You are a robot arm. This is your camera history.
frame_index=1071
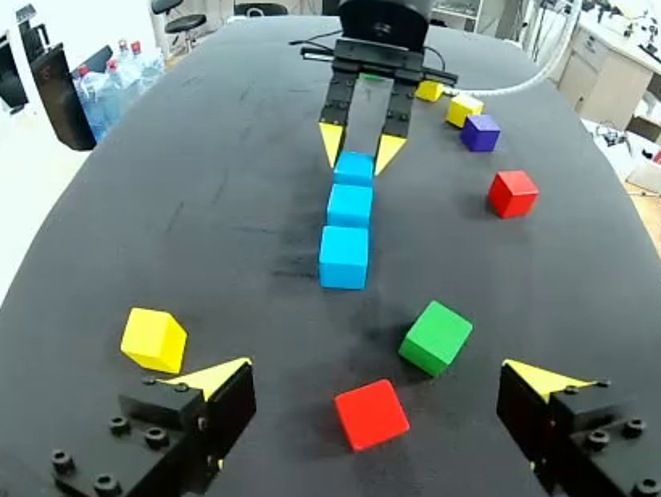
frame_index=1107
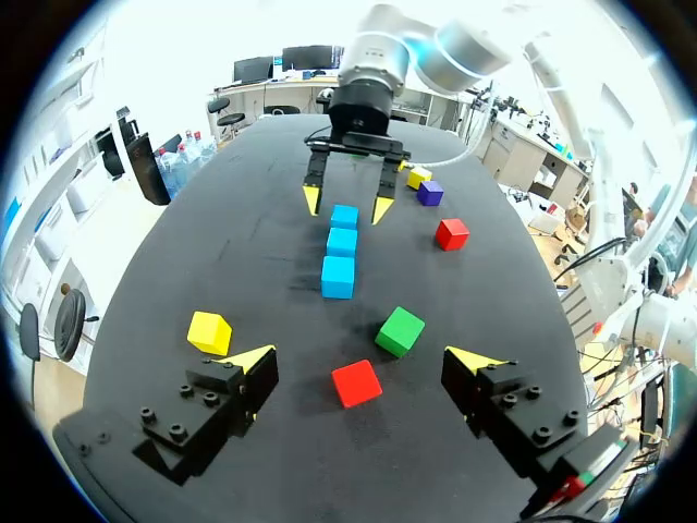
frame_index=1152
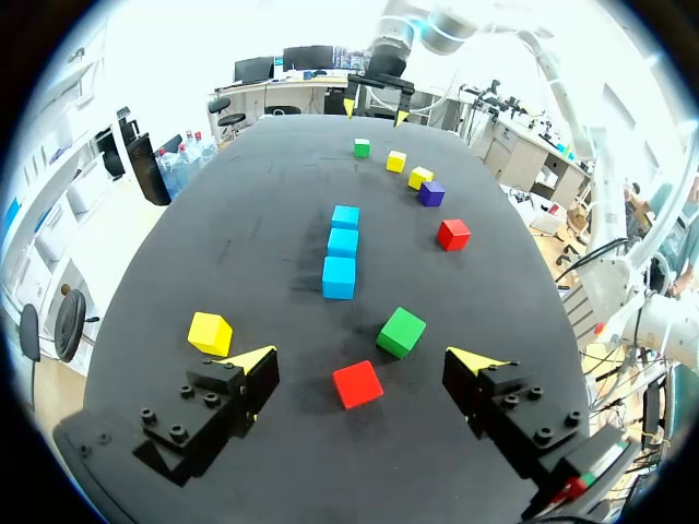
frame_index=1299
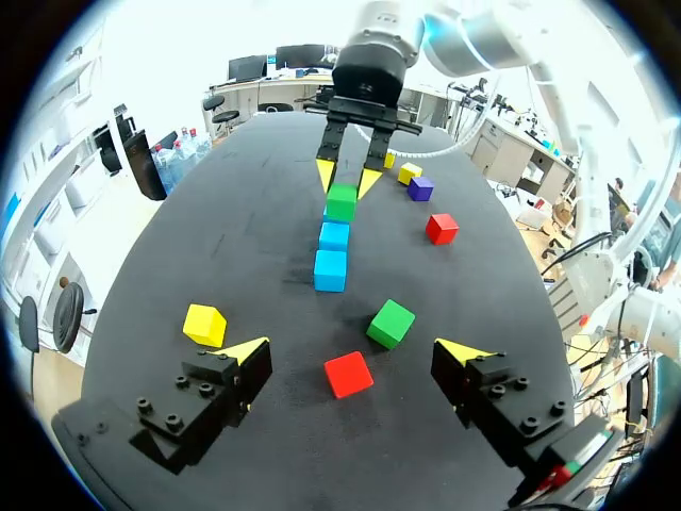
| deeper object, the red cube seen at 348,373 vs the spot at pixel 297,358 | the spot at pixel 297,358 |
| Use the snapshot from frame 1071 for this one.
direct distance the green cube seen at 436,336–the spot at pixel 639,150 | 2.233 m |
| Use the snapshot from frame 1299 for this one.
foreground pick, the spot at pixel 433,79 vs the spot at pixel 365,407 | the spot at pixel 365,407 |
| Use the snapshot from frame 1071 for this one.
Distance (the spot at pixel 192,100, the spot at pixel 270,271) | 0.305 m |
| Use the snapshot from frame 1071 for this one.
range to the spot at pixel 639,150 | 1.352 m |
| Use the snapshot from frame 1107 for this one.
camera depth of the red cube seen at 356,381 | 0.155 m |
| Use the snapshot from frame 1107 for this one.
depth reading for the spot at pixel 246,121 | 2.556 m |
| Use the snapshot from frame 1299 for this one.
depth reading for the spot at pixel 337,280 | 0.216 m |
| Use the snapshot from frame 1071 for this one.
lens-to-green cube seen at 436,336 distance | 0.179 m |
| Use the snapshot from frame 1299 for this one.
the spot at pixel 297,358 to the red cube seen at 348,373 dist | 0.055 m |
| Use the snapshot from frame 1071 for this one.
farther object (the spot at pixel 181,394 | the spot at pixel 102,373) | the spot at pixel 102,373 |
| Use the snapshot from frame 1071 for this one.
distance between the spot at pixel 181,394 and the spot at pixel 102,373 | 0.183 m |
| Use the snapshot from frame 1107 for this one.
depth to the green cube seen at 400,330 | 0.184 m |
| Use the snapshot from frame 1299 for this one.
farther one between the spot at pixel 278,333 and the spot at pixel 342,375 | the spot at pixel 278,333 |
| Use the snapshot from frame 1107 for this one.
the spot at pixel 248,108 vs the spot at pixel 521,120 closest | the spot at pixel 521,120 |
